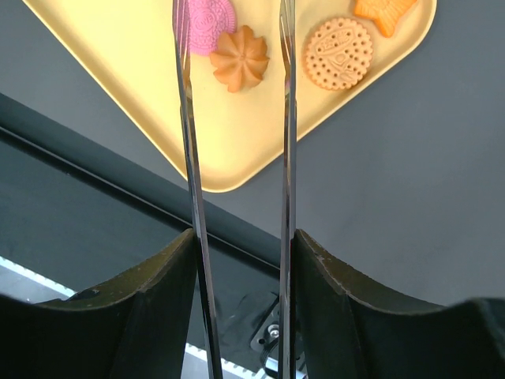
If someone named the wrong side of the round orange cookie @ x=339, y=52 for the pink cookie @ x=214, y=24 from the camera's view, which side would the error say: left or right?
Right

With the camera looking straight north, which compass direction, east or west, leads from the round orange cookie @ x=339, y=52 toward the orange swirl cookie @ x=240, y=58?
West

